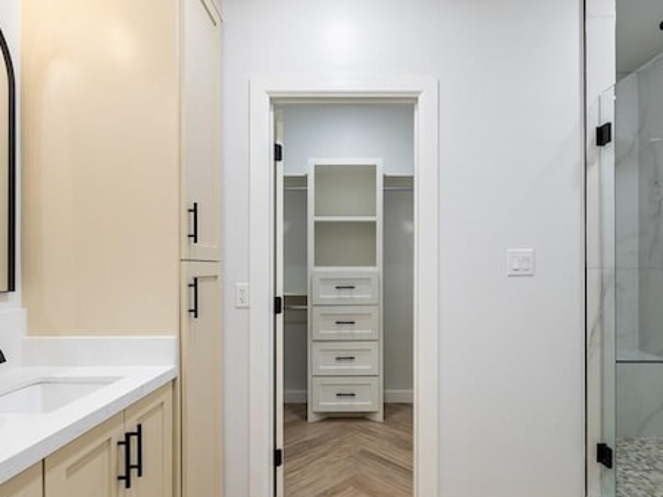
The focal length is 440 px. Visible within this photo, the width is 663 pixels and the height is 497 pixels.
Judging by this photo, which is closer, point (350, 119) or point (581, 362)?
point (581, 362)

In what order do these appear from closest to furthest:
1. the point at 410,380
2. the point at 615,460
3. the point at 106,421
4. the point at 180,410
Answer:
1. the point at 106,421
2. the point at 180,410
3. the point at 615,460
4. the point at 410,380

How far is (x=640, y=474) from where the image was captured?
6.23 ft

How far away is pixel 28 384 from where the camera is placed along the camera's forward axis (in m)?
1.39

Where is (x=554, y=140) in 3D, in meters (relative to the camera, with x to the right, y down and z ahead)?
(1.04, -0.50, 2.05)

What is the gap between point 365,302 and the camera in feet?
11.3

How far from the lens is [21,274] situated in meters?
1.60

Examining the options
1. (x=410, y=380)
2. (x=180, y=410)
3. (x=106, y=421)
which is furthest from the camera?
(x=410, y=380)

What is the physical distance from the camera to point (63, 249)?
1.61 m

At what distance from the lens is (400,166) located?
3829 millimetres

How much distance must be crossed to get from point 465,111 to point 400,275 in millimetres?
1990

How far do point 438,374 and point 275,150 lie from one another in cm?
132

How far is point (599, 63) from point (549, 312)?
1174 millimetres

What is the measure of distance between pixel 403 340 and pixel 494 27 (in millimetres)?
2561

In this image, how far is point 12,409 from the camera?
1.31 metres

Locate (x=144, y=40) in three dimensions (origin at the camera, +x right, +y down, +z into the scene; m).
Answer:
(-0.65, -0.73, 1.61)

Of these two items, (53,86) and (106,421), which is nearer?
(106,421)

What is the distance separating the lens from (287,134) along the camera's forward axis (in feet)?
12.6

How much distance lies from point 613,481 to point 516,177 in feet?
4.72

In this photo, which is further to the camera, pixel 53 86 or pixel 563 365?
pixel 563 365

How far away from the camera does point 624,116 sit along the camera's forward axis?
1960 mm

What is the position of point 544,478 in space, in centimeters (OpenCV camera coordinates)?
(99, 107, 199)

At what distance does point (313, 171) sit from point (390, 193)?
2.41 ft
